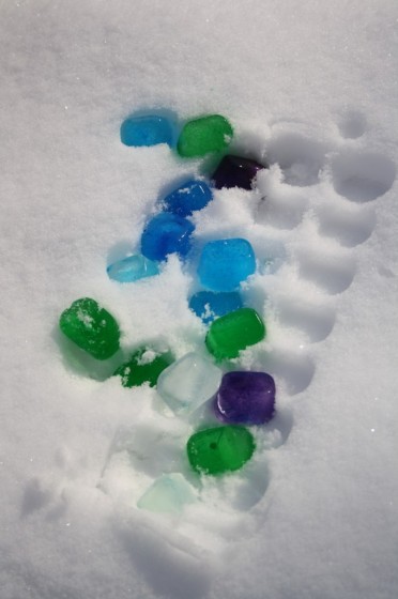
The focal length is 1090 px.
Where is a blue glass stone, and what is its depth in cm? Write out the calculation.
Location: (226, 264)
Opposite edges: (200, 280), (251, 248)
Size in the image = sqrt((251 - 200)^2 + (280 - 248)^2) = 60 px
True size: about 2.7 cm
Depth = focal length * true size / size in the image = 1090 * 2.7 / 60 = 49.0 cm
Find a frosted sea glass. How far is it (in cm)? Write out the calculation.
Location: (167, 494)
Opposite edges: (137, 504), (192, 488)
Size in the image = sqrt((192 - 137)^2 + (504 - 488)^2) = 57 px
True size: about 2.4 cm
Depth = focal length * true size / size in the image = 1090 * 2.4 / 57 = 45.9 cm
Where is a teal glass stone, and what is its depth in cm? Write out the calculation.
Location: (133, 269)
Opposite edges: (107, 272), (157, 265)
Size in the image = sqrt((157 - 107)^2 + (272 - 265)^2) = 50 px
True size: about 2.2 cm
Depth = focal length * true size / size in the image = 1090 * 2.2 / 50 = 48.0 cm
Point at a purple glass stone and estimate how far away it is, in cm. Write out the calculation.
Location: (245, 398)
Opposite edges: (214, 406), (274, 390)
Size in the image = sqrt((274 - 214)^2 + (406 - 390)^2) = 62 px
True size: about 2.7 cm
Depth = focal length * true size / size in the image = 1090 * 2.7 / 62 = 47.5 cm
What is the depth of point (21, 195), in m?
0.497
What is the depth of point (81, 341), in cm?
47.6
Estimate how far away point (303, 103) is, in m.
0.495
